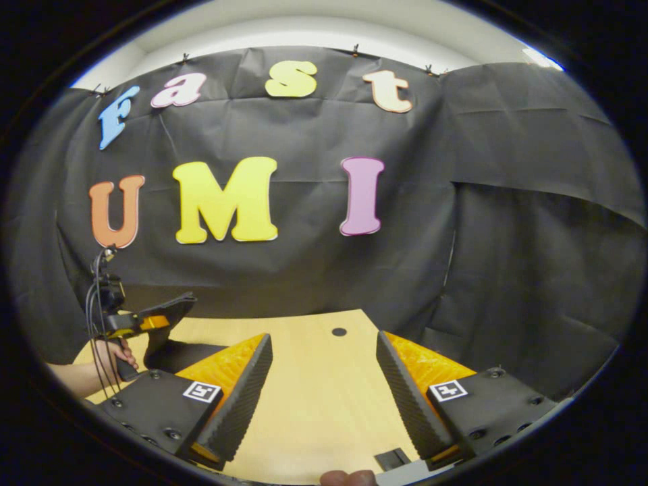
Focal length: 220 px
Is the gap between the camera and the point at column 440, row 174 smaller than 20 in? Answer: no
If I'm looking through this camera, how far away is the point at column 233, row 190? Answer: The depth is 639 mm.
